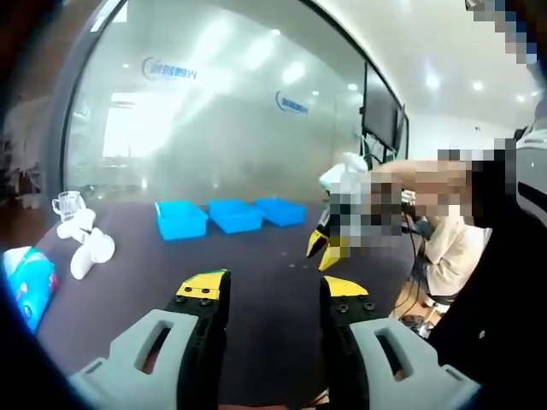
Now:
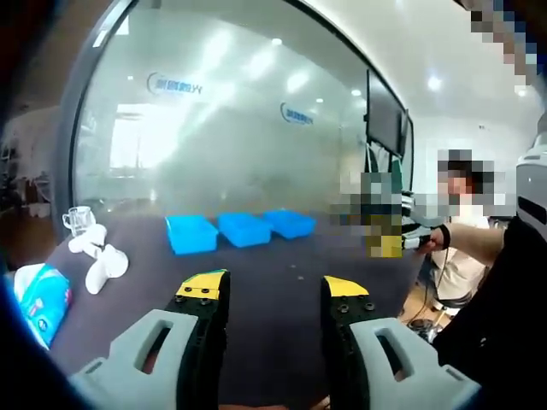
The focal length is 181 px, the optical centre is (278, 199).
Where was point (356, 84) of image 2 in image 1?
[354, 78]
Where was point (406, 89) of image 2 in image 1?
[404, 86]
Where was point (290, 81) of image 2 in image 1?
[287, 71]
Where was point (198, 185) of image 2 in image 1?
[190, 172]
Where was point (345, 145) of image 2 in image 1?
[340, 137]
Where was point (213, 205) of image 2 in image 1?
[204, 192]
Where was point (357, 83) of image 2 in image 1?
[354, 76]
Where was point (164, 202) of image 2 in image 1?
[155, 188]
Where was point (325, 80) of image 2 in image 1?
[322, 72]
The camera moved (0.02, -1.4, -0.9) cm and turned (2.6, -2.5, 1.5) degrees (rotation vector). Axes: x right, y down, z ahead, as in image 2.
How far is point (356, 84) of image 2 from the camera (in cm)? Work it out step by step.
Match in image 1: (354, 78)
Lens distortion: too large to triangulate
Depth ≈ 123.3 cm
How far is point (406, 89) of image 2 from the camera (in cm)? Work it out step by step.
Match in image 1: (404, 86)
Lens distortion: too large to triangulate
Depth ≈ 166.6 cm
